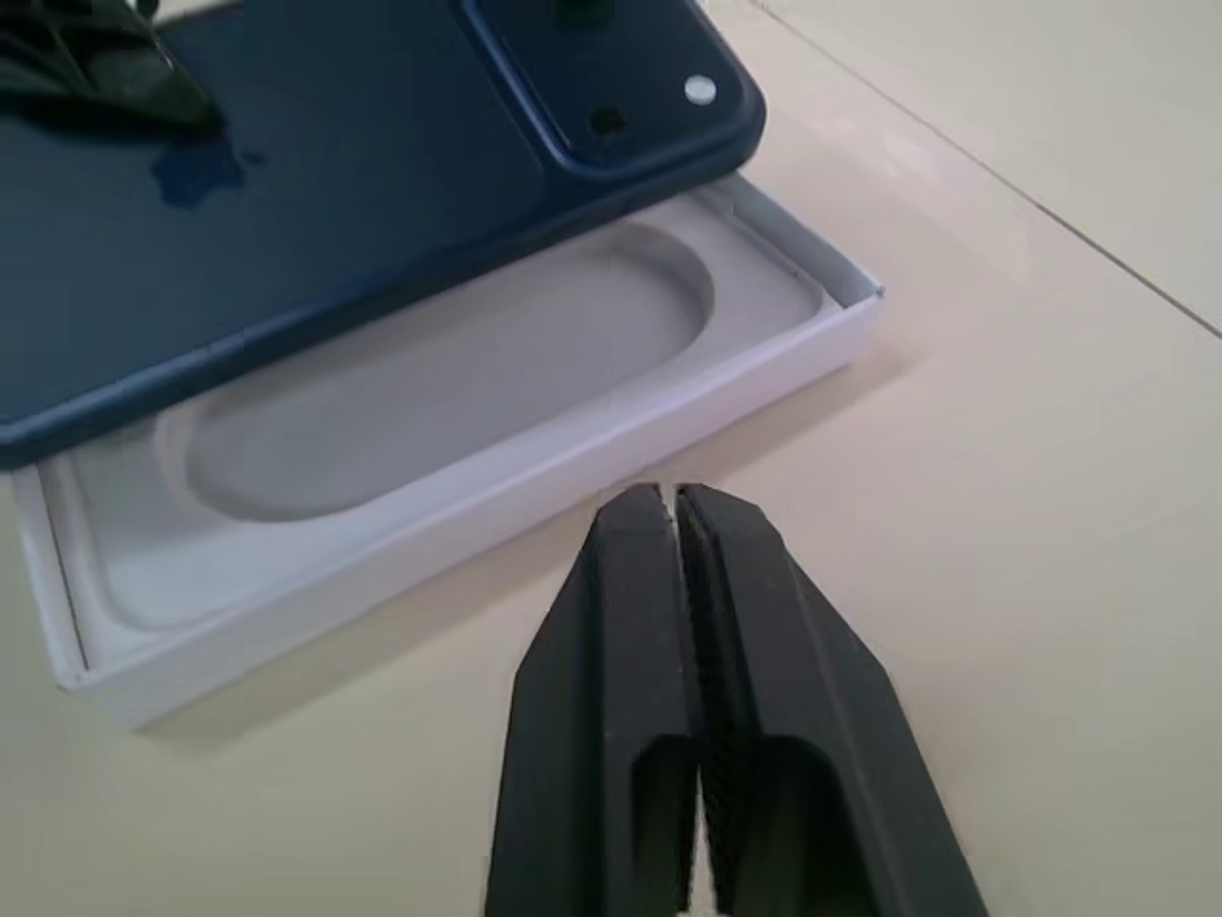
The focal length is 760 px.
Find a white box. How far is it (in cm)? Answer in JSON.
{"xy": [575, 463], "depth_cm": 16.0}
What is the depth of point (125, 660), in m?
0.138
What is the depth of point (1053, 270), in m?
0.236
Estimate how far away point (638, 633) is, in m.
0.067
